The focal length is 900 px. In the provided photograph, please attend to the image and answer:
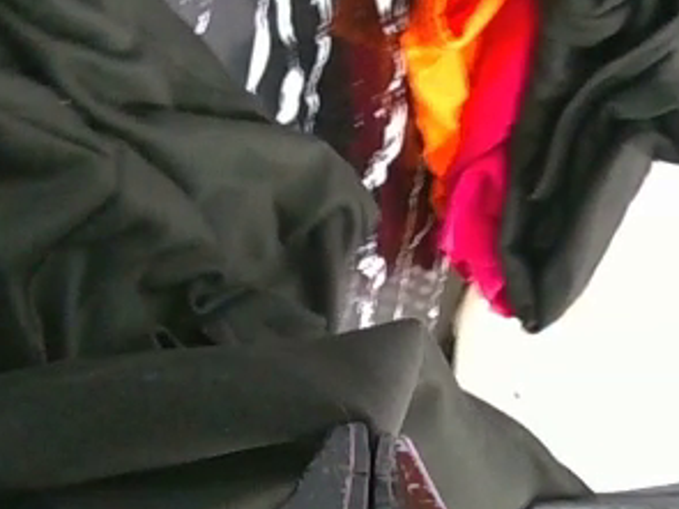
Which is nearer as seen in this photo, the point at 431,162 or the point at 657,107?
the point at 657,107

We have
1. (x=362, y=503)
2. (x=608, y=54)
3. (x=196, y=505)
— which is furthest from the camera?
(x=608, y=54)

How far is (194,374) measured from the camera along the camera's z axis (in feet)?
0.596

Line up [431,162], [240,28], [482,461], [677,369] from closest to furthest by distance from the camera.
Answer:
[482,461]
[240,28]
[431,162]
[677,369]

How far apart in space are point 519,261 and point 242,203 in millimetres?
240

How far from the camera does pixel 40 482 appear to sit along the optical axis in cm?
18.3

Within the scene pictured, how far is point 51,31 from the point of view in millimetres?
221

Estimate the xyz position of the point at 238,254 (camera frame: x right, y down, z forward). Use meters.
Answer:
(-0.032, 0.000, 0.291)

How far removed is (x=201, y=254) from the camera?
10.26 inches

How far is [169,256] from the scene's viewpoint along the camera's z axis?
0.826ft

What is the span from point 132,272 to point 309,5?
0.161m

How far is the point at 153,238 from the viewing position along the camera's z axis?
24.6 centimetres

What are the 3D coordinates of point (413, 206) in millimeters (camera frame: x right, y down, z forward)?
(41, -26, 499)

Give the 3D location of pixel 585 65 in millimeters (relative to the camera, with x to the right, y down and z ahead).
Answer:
(121, -92, 443)

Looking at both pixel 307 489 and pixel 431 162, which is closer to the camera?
pixel 307 489

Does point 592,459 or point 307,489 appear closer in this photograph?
point 307,489

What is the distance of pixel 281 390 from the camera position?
0.577 ft

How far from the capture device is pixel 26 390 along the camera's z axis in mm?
189

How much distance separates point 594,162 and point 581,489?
0.209 meters

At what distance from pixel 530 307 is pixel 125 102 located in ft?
1.003

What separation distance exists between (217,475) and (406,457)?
61mm

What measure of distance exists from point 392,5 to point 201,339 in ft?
0.737

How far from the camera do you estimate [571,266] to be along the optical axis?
19.07 inches
